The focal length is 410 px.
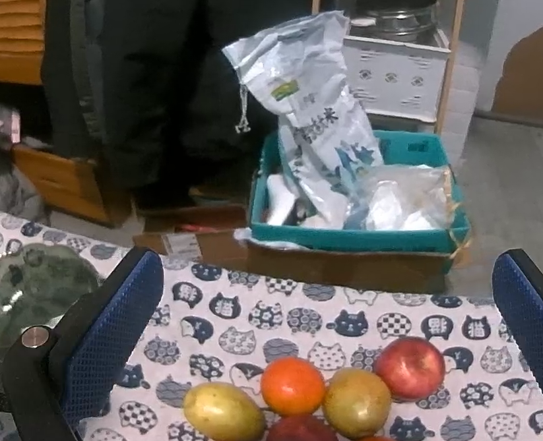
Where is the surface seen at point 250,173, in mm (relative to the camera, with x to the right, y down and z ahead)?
(-41, -89, 781)

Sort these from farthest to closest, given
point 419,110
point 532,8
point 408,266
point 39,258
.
point 532,8 > point 419,110 > point 408,266 > point 39,258

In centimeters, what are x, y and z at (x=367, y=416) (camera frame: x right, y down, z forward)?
(8.2, 19.1, 34.9)

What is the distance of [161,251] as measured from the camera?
2.919ft

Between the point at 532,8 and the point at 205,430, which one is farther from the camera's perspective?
the point at 532,8

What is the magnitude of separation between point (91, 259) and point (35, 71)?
55.5 centimetres

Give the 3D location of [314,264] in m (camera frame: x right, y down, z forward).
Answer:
(0.069, 0.074, 0.674)

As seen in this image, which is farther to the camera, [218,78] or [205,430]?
[218,78]

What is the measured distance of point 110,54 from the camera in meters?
0.591

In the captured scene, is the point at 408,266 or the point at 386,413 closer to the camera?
the point at 386,413

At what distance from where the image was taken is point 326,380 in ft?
1.420

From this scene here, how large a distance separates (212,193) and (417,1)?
68.6 cm

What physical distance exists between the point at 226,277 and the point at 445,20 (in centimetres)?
79.0

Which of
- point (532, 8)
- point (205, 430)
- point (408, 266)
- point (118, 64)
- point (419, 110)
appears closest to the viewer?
point (205, 430)

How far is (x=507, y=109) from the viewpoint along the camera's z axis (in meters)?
1.513

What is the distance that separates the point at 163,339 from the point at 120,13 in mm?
487

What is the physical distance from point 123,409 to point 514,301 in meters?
0.411

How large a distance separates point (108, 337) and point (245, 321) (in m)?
0.408

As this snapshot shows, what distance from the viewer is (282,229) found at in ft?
2.047

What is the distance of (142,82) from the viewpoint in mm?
625

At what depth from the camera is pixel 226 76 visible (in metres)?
0.667

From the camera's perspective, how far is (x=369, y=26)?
2.591ft

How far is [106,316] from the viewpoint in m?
0.087
